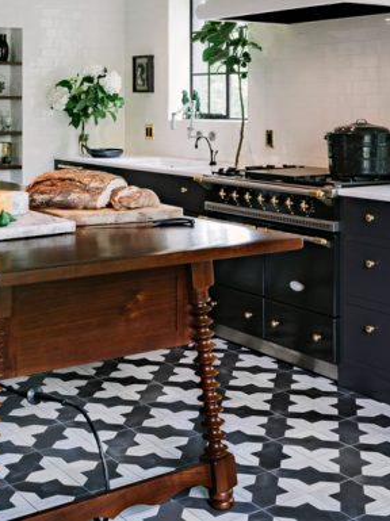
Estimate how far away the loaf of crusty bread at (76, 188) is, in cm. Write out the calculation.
Edges: (26, 186), (127, 185)
True size ≈ 38.3 cm
Size in the image = sqrt((127 - 26)^2 + (186 - 185)^2) = 101 px
Focal length ≈ 940 px
Distance from the camera = focal length * true size / size in the image = 940 * 38.3 / 101 = 356.5 cm
